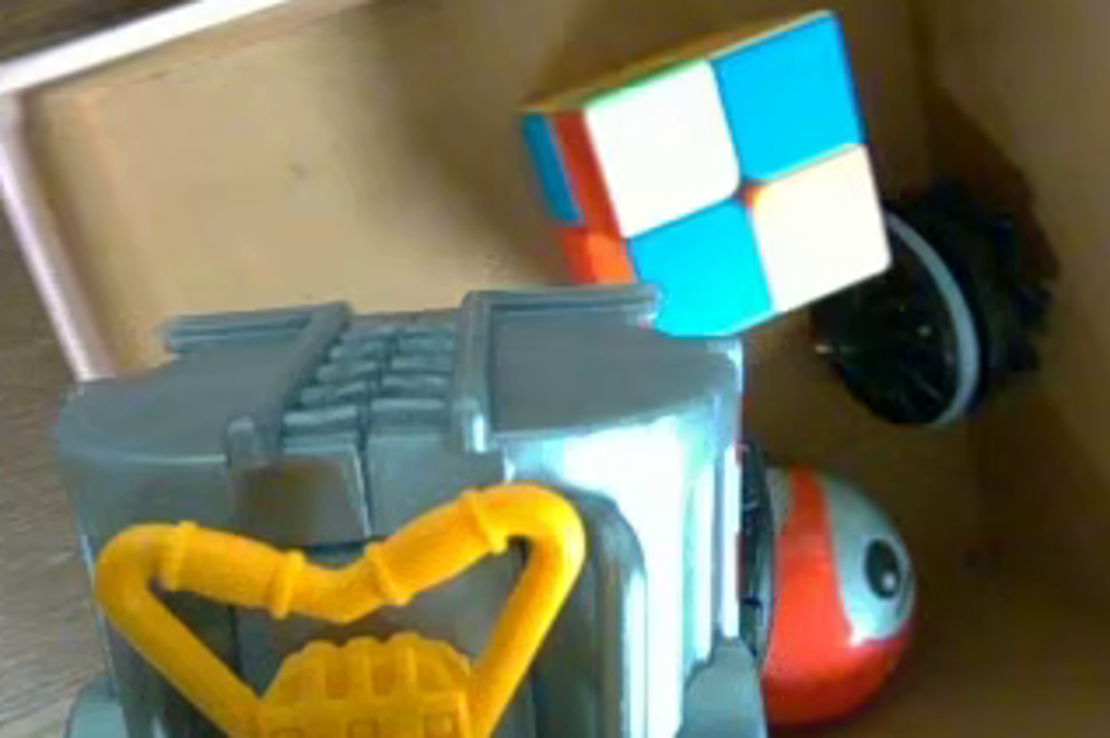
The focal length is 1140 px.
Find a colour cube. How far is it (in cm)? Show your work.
Location: (698, 155)
Endpoints: (672, 54), (761, 320)
Size in the image = sqrt((761 - 672)^2 + (320 - 54)^2) = 280 px
Actual size ≈ 5.2 cm
Distance from the camera = focal length * actual size / size in the image = 1140 * 5.2 / 280 = 21.2 cm
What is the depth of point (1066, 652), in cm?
26.2
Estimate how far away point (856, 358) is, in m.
0.253
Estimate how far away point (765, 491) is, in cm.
24.6
